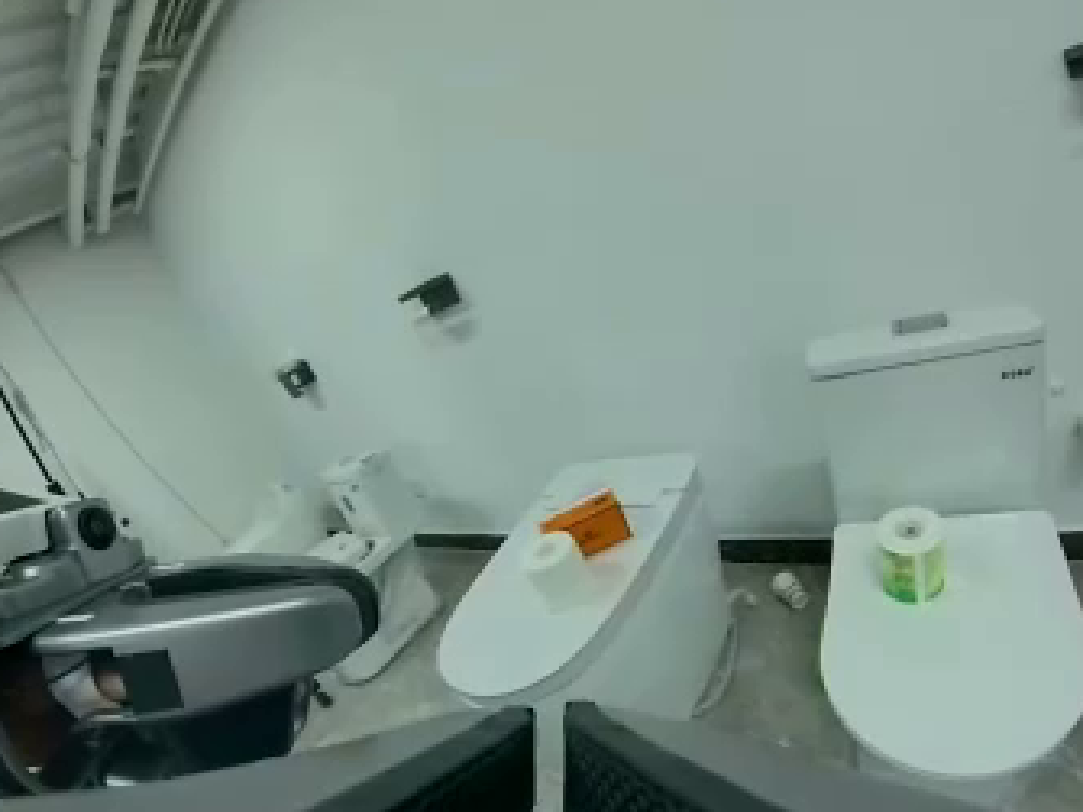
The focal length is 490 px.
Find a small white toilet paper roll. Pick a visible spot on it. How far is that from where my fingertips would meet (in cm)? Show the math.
Where the fingertips would meet: pixel (517, 693), depth ≈ 10.7 cm
Small white toilet paper roll: pixel (557, 567), depth ≈ 81.9 cm
Ahead = object depth − fingertip depth = 81.9 − 10.7 = 71.2 cm
Right of the fingertips ≈ 2.4 cm
Down from the fingertips ≈ 12.5 cm
Straight-line distance = √(ahead² + right² + down²) = √(71.2² + 2.4² + 12.5²) = 72.3 cm
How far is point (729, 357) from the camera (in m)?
1.148
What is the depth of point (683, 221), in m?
1.029
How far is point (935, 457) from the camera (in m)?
0.667
